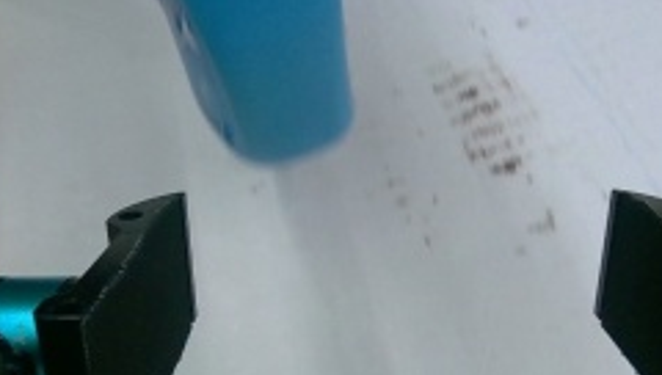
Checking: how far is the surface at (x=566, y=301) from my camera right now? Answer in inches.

10.0 inches from the camera.

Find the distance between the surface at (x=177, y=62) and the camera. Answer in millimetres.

About 319 millimetres from the camera.

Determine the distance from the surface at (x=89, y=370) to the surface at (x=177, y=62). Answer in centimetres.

Close to 27.2 centimetres.

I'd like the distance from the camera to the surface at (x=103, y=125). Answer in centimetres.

Looks like 29.9 centimetres.

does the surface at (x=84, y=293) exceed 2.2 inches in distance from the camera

Yep.

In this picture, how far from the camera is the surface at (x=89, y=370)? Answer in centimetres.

Maybe 6.7 centimetres.

